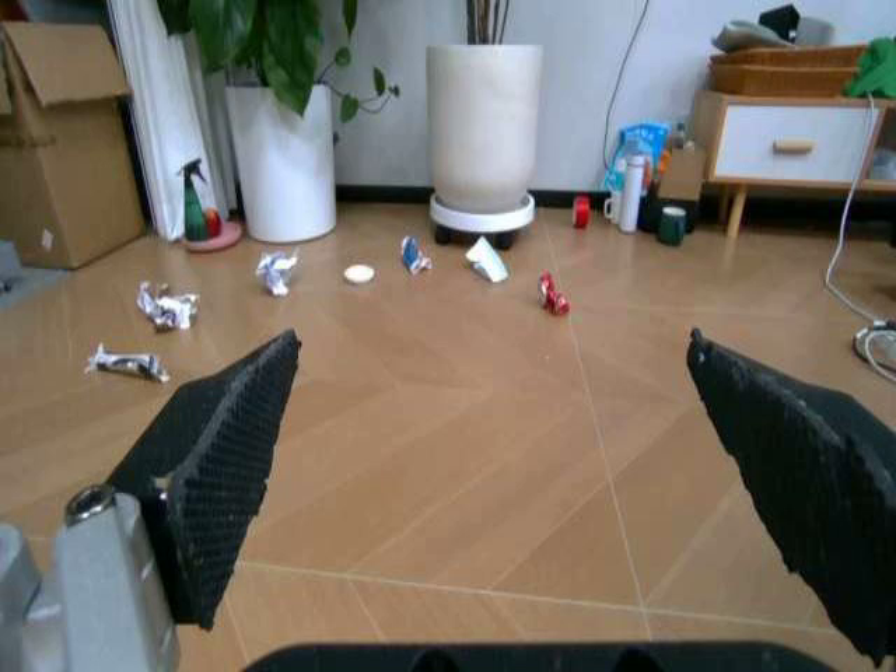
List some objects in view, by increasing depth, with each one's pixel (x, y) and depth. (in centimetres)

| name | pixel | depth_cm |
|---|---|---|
| silver candy wrapper | [146, 366] | 98.2 |
| silver candy wrapper | [167, 311] | 117.7 |
| red candy wrapper | [550, 298] | 123.8 |
| silver candy wrapper | [275, 269] | 133.6 |
| white round lid | [356, 273] | 142.2 |
| cardboard box | [69, 198] | 144.0 |
| white plant pot | [483, 101] | 144.0 |
| blue candy wrapper | [413, 259] | 147.7 |
| wooden cabinet | [748, 142] | 159.0 |
| white plant pot | [284, 158] | 159.0 |
| green spray bottle | [195, 221] | 161.0 |
| dark green cup | [671, 230] | 163.9 |
| cardboard box | [682, 179] | 168.1 |
| white bottle | [634, 165] | 171.0 |
| red tape roll | [581, 210] | 177.9 |

